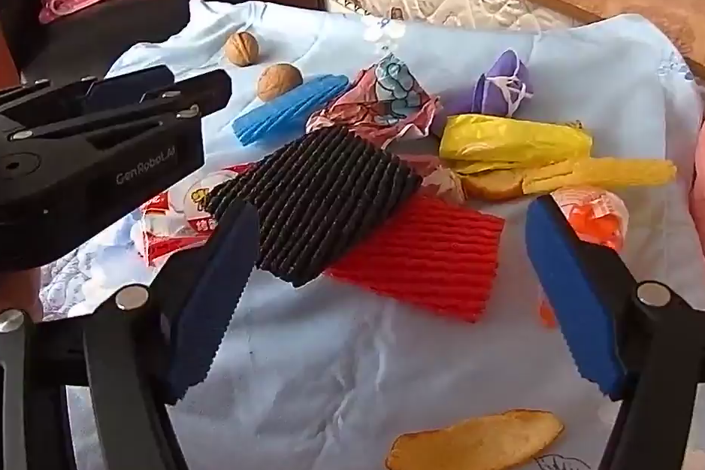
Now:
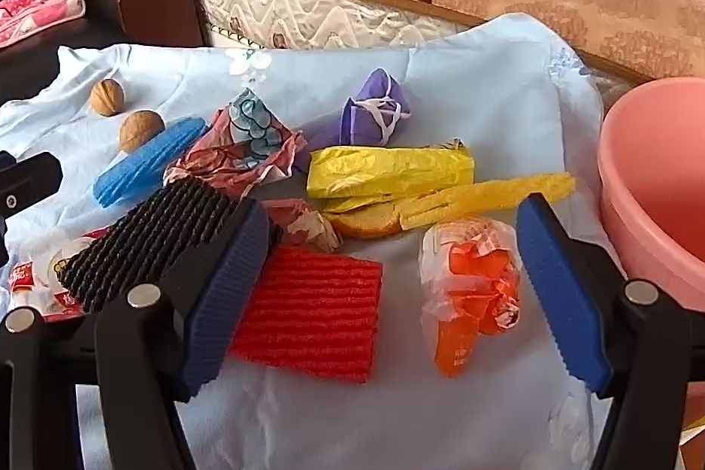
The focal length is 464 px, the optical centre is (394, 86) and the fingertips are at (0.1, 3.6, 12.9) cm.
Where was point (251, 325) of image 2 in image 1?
[380, 261]
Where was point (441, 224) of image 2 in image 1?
[562, 189]
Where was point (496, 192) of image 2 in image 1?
[610, 167]
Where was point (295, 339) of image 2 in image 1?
[418, 276]
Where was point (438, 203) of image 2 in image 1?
[560, 172]
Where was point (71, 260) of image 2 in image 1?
[214, 189]
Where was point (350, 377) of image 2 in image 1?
[466, 315]
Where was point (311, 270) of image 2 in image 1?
[439, 218]
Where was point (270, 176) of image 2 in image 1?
[408, 133]
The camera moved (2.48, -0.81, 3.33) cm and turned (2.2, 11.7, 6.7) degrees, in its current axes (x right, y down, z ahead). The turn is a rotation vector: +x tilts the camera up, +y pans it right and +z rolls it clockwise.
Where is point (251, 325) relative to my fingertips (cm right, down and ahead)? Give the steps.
Same point in image 1: (380, 261)
Lens distortion: too large to triangulate
Estimated depth ≈ 17.6 cm
Right of the camera ≈ -6.2 cm
Down from the camera ≈ 10.4 cm
From the fingertips = (right, down, depth) - fingertips = (-6.2, 10.4, 17.6) - (0.1, 3.6, 12.9) = (-6.3, 6.8, 4.7) cm
Would the fingertips close on that exact spot? no
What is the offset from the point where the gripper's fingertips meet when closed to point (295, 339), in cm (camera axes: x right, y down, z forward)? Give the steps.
Same point in image 1: (418, 276)
Lens distortion: too large to triangulate
Estimated depth ≈ 17.2 cm
Right of the camera ≈ -4.2 cm
Down from the camera ≈ 10.7 cm
From the fingertips = (right, down, depth) - fingertips = (-4.2, 10.7, 17.2) - (0.1, 3.6, 12.9) = (-4.3, 7.1, 4.3) cm
Would the fingertips close on that exact spot? no
